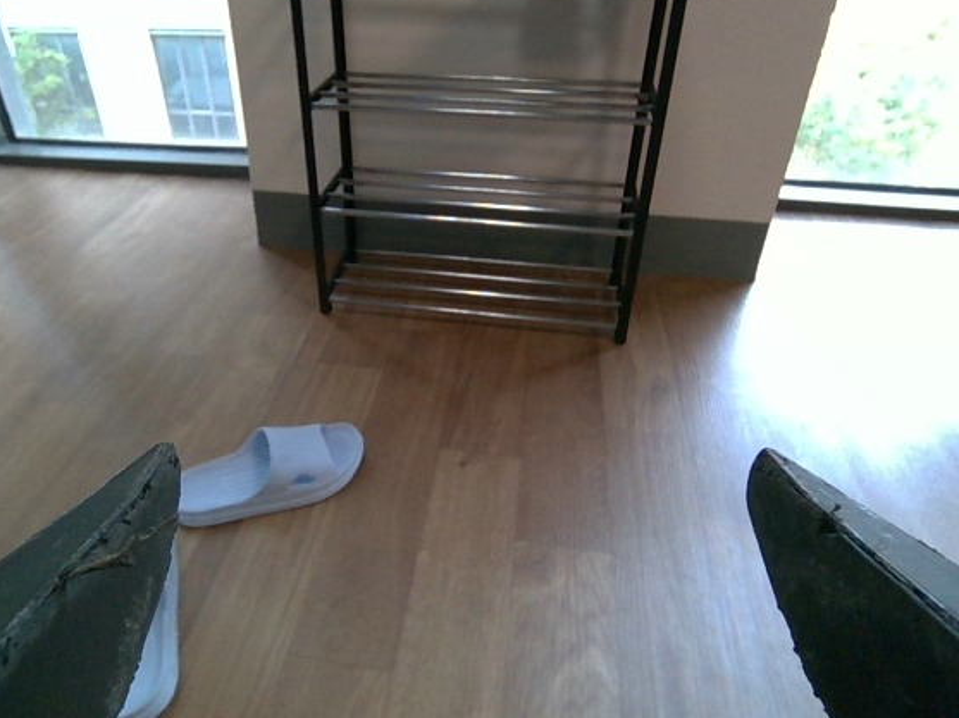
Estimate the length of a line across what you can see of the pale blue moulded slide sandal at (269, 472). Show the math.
Physical size ≈ 10.2 cm
Opposite edges: (259, 428), (278, 511)
Apparent size = √((278 − 259)² + (511 − 428)²) = 85 px
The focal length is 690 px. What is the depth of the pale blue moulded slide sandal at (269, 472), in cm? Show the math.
Distance from the camera = focal length × physical size / apparent size = 690 × 10.2 / 85 = 82.8 cm
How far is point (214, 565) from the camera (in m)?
0.72
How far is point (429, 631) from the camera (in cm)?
65.4
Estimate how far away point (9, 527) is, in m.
0.77
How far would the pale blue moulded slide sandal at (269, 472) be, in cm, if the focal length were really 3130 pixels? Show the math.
Distance from the camera = focal length × physical size / apparent size = 3130 × 10.2 / 85 = 375.6 cm
